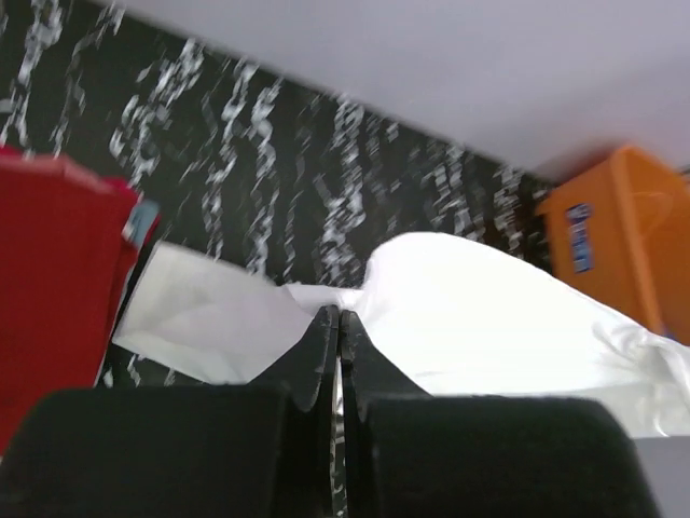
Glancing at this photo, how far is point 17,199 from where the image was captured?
32.6 cm

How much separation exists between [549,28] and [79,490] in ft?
2.14

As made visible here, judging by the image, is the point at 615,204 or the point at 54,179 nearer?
the point at 54,179

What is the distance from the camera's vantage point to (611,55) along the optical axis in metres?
0.56

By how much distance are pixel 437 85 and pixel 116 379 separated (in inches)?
22.48

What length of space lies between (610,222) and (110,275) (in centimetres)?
68.8

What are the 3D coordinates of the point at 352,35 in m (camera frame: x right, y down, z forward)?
(0.007, -0.301, 0.552)

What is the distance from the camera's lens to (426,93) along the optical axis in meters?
0.65

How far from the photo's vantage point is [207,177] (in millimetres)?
515

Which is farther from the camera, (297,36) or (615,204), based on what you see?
(615,204)

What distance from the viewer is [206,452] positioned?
0.03 m

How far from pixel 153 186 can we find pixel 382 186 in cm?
32.2

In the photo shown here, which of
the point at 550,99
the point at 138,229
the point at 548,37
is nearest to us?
the point at 138,229

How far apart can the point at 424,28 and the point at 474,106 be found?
17.8 centimetres

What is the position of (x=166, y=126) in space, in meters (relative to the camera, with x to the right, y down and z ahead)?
(-0.220, -0.166, 0.510)

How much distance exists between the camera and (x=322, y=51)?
58.0 cm

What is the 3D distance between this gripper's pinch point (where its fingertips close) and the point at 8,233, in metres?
0.31

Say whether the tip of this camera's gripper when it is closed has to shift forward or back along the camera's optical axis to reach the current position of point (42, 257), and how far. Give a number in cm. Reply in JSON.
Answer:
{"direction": "forward", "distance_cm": 17.7}

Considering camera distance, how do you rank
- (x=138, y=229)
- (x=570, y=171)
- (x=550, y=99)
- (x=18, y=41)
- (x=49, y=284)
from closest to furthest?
(x=49, y=284)
(x=138, y=229)
(x=18, y=41)
(x=550, y=99)
(x=570, y=171)

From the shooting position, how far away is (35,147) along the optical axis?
0.43 meters

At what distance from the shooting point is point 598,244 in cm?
66.8

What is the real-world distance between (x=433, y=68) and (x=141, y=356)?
1.742ft

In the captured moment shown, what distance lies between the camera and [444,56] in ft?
1.90

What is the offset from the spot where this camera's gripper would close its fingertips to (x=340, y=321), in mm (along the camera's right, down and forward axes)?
(0, -2, -24)

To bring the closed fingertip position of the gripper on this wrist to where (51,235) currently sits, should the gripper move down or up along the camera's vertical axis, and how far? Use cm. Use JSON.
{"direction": "up", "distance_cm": 4.1}

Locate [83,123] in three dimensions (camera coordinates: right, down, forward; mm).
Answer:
(-294, -156, 465)

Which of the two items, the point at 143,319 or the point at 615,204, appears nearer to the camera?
the point at 143,319
